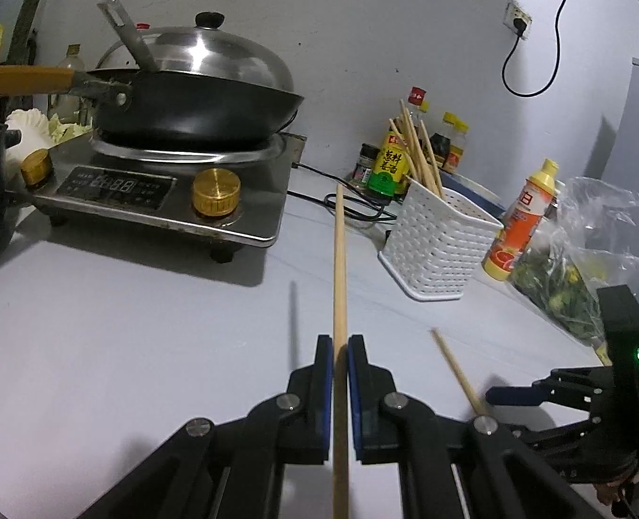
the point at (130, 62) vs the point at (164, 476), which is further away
That's the point at (130, 62).
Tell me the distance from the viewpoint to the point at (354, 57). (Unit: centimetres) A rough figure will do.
It's roughly 53 cm from the lens.
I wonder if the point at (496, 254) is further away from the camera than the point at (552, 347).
Yes
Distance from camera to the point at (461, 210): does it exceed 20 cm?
Yes
